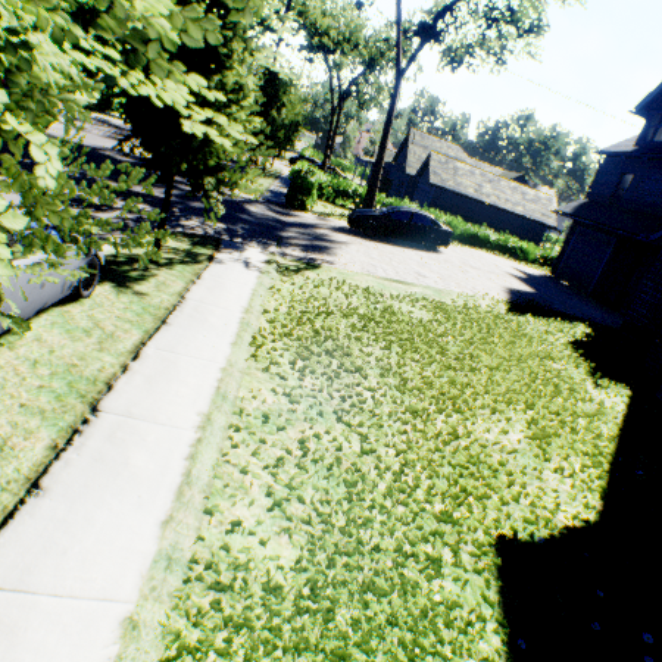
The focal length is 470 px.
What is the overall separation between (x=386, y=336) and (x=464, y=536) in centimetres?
555

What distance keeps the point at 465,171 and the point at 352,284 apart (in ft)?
90.1

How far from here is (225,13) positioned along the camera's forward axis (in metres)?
8.52

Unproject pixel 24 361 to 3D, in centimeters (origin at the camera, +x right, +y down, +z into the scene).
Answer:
(-370, 35, 613)

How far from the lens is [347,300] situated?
1218 centimetres

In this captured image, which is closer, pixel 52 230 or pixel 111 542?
pixel 111 542

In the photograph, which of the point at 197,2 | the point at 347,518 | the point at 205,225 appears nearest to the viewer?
the point at 347,518

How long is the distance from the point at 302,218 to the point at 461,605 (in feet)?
64.4

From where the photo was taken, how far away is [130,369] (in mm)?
6612

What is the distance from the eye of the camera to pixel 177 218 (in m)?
15.1

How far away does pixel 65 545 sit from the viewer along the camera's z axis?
407 centimetres

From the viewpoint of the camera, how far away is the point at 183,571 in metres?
4.20

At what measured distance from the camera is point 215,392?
6697mm

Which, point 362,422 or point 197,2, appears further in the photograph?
point 197,2

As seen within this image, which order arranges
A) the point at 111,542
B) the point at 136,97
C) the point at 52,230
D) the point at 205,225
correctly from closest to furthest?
the point at 111,542
the point at 52,230
the point at 136,97
the point at 205,225

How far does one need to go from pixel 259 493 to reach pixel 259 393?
208cm

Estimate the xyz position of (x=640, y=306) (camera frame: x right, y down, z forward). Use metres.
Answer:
(10.87, -0.85, 15.52)

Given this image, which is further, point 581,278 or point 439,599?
point 581,278

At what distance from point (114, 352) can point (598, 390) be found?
9351mm

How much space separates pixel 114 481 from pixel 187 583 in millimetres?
1283

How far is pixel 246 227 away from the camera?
1689 cm

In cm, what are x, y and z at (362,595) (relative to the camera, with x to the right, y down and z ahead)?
(31, 240, 437)

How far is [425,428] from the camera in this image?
7347 millimetres
